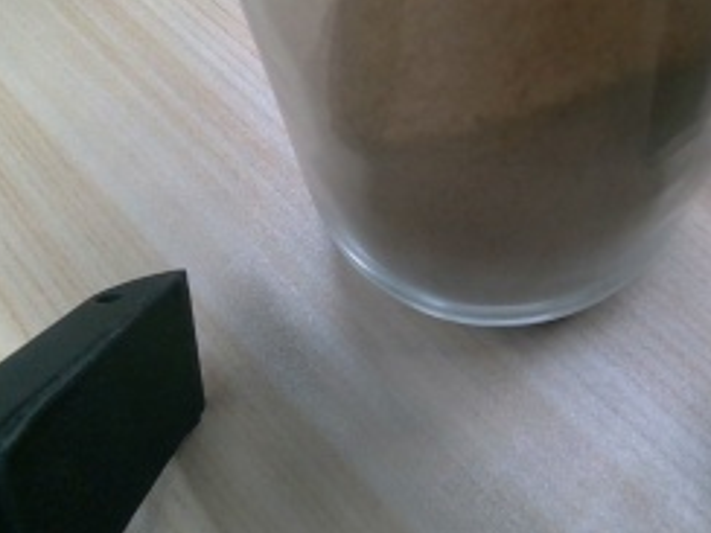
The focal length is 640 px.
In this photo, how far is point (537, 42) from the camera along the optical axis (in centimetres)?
6.2

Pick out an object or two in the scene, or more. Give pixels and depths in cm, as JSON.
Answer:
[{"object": "jar", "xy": [517, 120], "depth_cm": 7.3}]

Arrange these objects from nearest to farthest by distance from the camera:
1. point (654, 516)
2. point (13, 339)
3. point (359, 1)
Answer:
point (359, 1) → point (654, 516) → point (13, 339)

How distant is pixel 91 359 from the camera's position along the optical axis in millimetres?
75

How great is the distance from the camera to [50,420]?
0.225ft

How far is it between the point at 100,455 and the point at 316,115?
5.0 cm

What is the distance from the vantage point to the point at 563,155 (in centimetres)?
7.8

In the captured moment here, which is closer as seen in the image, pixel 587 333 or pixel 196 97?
pixel 587 333

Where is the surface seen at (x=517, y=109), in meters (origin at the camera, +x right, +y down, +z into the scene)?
(0.019, -0.018, 0.071)

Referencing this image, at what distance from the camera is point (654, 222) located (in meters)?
0.103

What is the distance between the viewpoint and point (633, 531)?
114 millimetres

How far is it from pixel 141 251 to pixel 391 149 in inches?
3.50

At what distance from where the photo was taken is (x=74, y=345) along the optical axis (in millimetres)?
78

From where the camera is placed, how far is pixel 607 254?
105 mm

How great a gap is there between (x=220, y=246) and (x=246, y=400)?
0.125ft

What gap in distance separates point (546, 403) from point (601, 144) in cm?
6.8

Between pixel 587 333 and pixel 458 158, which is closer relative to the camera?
pixel 458 158

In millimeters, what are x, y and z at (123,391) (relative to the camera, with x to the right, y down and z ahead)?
(-28, 15, 82)
